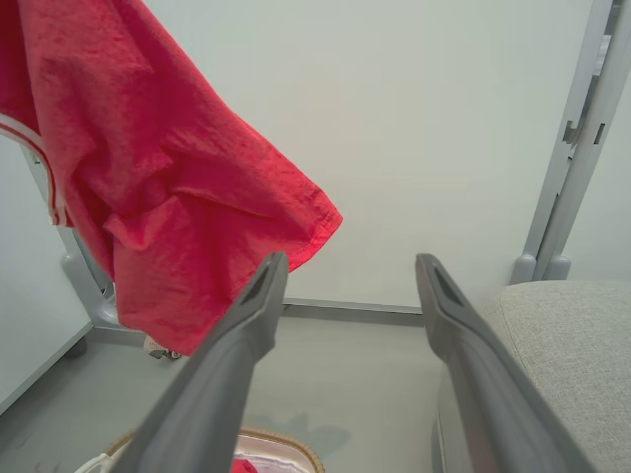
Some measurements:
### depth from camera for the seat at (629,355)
around 258 mm

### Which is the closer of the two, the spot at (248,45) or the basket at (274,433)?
the basket at (274,433)

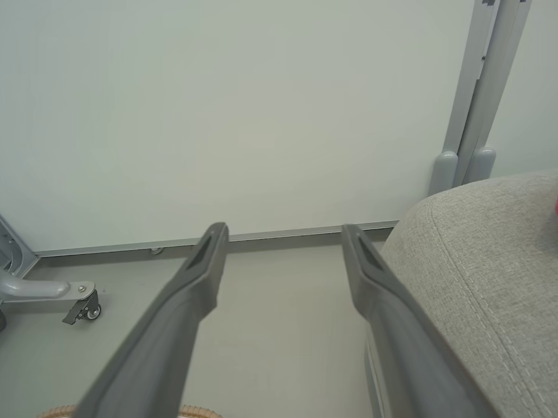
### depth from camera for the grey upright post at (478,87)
around 465 mm

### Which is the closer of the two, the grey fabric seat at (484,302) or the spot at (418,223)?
the grey fabric seat at (484,302)

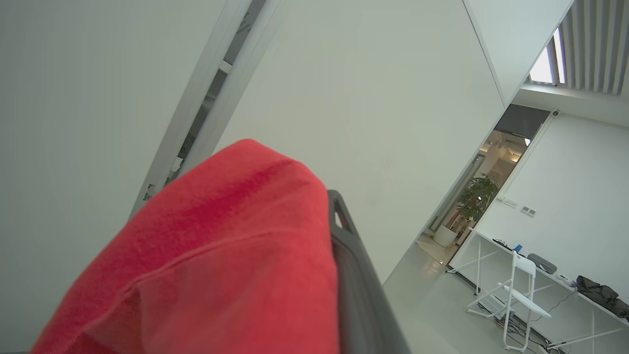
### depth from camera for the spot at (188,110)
around 427 mm

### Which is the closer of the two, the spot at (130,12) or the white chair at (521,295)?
the spot at (130,12)

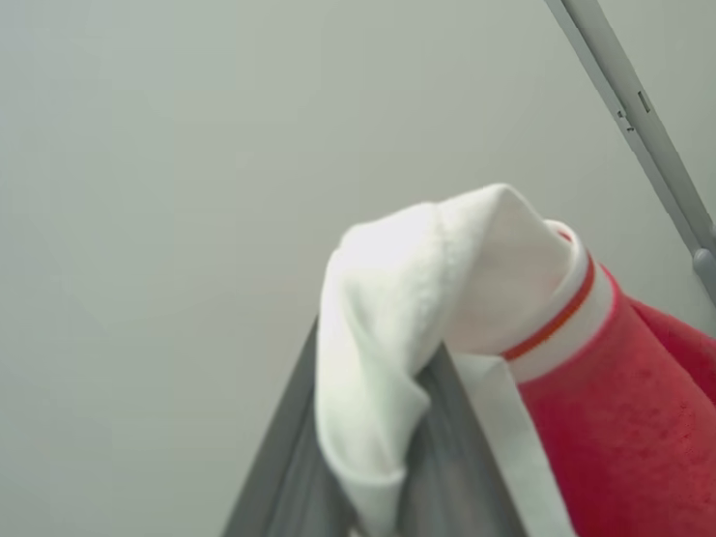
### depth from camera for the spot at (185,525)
around 459 mm

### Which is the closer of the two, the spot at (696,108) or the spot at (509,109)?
the spot at (509,109)

